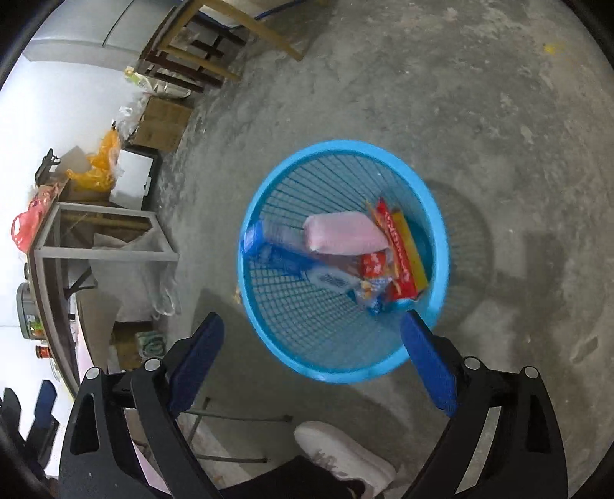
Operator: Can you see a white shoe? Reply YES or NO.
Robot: YES
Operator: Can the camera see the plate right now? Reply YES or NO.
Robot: NO
